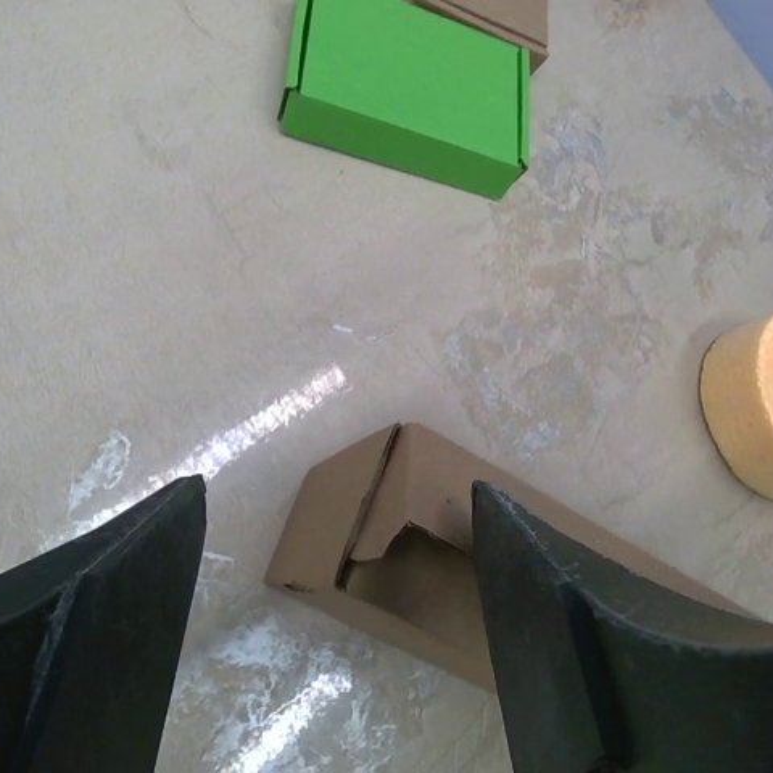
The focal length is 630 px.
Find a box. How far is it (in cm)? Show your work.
Location: (395, 84)
Endpoints: (292, 51), (529, 125)
Apparent size = √((529 − 292)² + (125 − 51)²) = 248 px
Real size ≈ 12.8 cm
Distance = focal length × real size / apparent size = 630 × 12.8 / 248 = 32.5 cm
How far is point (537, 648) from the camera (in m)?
0.094
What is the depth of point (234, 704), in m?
0.230
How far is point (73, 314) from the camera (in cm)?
24.7
